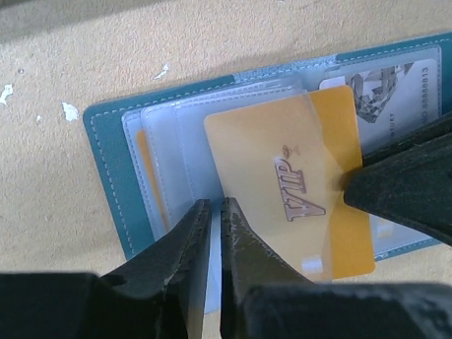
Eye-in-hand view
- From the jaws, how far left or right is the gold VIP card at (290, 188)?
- Right by 29 mm
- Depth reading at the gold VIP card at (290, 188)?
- About 148 mm
